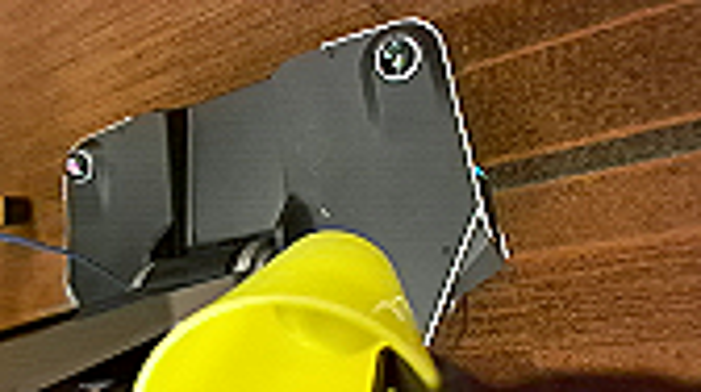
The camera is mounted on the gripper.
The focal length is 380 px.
[INFO] Euclidean distance point <461, 72> to the smooth yellow bowl @ <298, 323> (centimeters): 64.1
[INFO] the smooth yellow bowl @ <298, 323> depth estimate (centimeters): 15.4
[INFO] distance from camera to point <461, 72> (centimeters): 68.7
[INFO] point <123, 102> depth value (centimeters): 95.8
[INFO] farthest of point <68, 56> and point <577, 156>: point <68, 56>
